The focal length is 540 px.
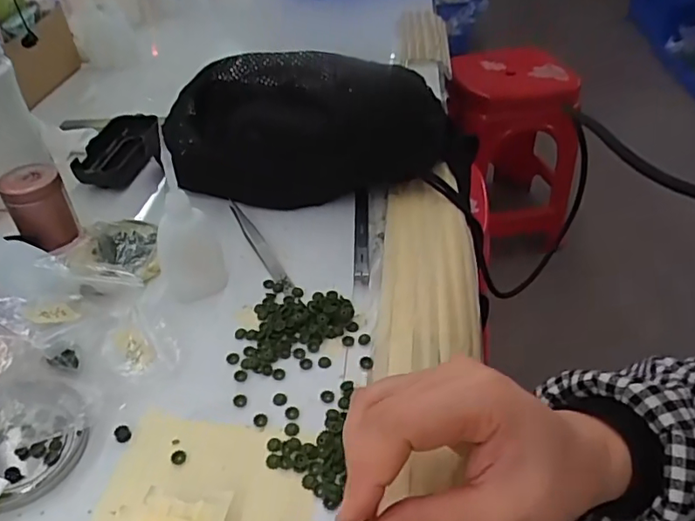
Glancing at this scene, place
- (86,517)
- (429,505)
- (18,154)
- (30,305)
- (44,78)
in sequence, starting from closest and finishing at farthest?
(429,505), (86,517), (30,305), (18,154), (44,78)

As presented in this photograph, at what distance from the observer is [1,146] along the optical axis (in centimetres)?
45.0

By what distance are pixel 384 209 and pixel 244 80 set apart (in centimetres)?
16.8

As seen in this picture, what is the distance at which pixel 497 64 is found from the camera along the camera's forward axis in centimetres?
149.3

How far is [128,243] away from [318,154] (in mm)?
167

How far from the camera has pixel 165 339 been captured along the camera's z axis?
1.132 feet

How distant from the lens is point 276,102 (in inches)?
17.68

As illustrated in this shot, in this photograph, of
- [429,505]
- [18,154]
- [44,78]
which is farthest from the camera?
[44,78]

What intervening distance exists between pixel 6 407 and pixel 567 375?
314mm

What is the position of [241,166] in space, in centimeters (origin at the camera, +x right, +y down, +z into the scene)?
(-8.7, -7.7, 44.0)

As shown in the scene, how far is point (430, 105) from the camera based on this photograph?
1.534 ft

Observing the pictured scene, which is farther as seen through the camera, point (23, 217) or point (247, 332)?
point (23, 217)

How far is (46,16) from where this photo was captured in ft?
2.196

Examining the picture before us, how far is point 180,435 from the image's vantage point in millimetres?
297

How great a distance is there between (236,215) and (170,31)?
723 millimetres

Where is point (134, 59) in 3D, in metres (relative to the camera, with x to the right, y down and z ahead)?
(-0.313, -0.294, 0.782)

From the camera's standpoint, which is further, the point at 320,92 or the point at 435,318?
the point at 320,92

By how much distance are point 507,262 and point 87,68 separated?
1.070 meters

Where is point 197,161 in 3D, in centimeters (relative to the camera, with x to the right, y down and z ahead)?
(-12.3, -8.1, 43.7)

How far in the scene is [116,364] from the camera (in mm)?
336

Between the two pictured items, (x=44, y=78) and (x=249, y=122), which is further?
(x=44, y=78)

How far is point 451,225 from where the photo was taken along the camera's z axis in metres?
0.457
